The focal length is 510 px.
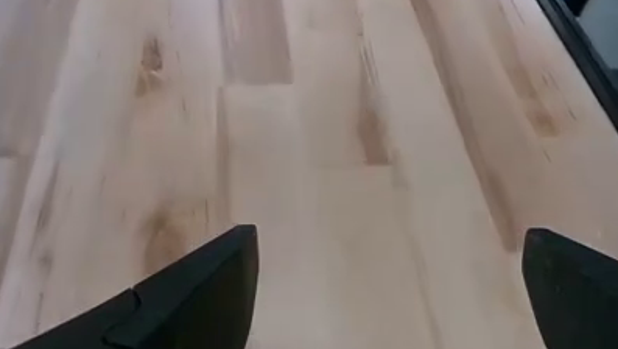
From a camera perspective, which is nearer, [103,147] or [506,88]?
[103,147]

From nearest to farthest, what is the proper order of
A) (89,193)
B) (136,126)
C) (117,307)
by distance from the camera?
(117,307) < (89,193) < (136,126)

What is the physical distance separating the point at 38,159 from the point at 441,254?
0.661ft

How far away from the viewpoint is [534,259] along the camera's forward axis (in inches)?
3.83

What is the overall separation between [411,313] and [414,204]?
0.184 ft

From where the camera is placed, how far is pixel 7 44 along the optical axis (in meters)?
0.308

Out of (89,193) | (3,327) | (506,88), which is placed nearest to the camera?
(3,327)

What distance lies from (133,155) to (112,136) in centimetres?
1.7

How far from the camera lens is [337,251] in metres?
0.230

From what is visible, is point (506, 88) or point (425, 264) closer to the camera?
point (425, 264)

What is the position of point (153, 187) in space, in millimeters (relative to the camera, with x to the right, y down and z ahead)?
(-74, 6, 249)

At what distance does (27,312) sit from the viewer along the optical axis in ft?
0.694

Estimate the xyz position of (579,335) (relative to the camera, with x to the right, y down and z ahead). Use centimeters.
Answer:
(4.6, 2.7, 8.1)

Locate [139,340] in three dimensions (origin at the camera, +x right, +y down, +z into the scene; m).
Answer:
(-0.021, 0.020, 0.063)

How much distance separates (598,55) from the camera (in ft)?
1.047

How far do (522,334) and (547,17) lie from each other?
23.9 cm

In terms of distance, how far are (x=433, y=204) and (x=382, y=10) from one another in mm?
159

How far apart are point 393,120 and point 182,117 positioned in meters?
0.115

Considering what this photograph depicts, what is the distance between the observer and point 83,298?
0.706ft

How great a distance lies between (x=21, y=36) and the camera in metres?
0.313

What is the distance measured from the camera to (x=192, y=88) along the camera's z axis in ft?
0.953

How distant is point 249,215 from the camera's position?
24.1cm

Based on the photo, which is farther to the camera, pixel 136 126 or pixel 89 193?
pixel 136 126
